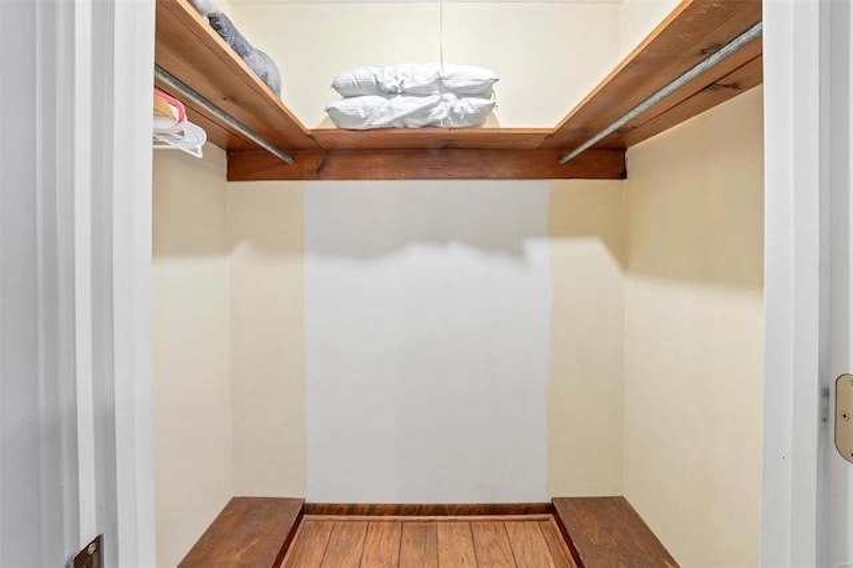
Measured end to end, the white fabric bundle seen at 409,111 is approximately 0.7 meters.
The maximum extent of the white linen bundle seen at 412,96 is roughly 0.7 meters.
